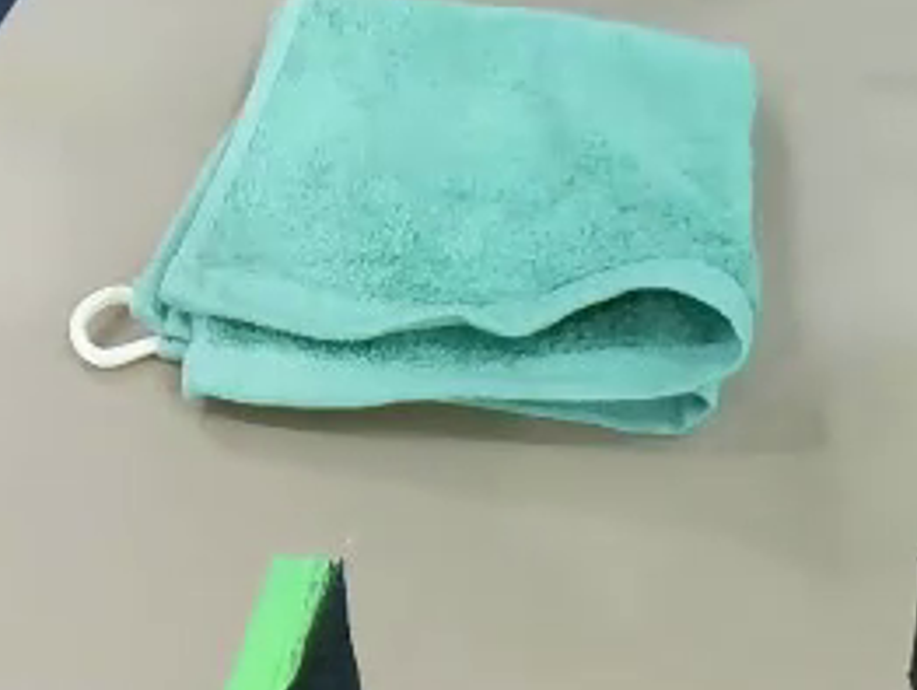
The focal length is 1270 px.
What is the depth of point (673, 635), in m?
0.322
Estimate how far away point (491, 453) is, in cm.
35.4
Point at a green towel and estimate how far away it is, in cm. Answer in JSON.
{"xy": [470, 204], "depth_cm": 41.7}
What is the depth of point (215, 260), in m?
0.386
